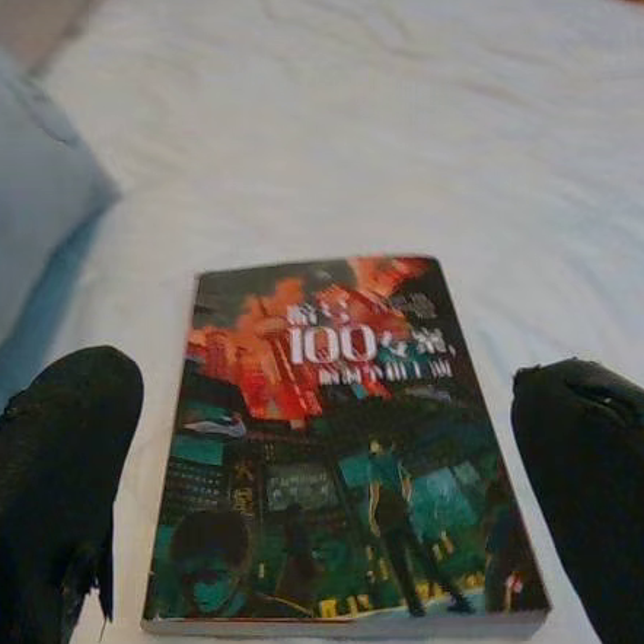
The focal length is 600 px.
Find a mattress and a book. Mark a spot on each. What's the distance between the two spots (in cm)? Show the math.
Mattress: pixel (542, 140), depth ~ 50.8 cm
Book: pixel (338, 499), depth ~ 25.4 cm
Difference across the image ~ 31.3 cm
Depth difference = 50.8 - 25.4 = 25.4 cm
Total distance = sqrt(difference across the image**2 + depth difference**2) = sqrt(31.3**2 + 25.4**2) = 40.3 cm
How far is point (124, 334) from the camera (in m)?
0.335
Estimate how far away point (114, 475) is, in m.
0.090
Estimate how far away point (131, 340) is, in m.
0.331
